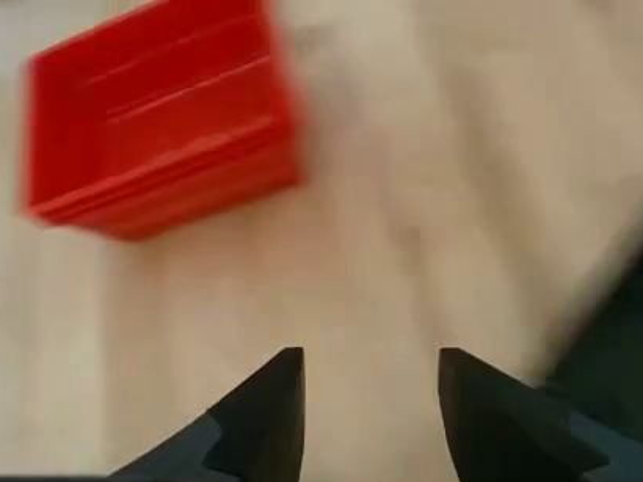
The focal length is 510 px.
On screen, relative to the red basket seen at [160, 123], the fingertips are lower.
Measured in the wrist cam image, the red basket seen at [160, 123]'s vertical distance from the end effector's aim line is 4.3 cm up.
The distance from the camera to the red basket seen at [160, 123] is 33.8 cm.
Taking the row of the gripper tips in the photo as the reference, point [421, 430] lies below it.
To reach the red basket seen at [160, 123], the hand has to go left.
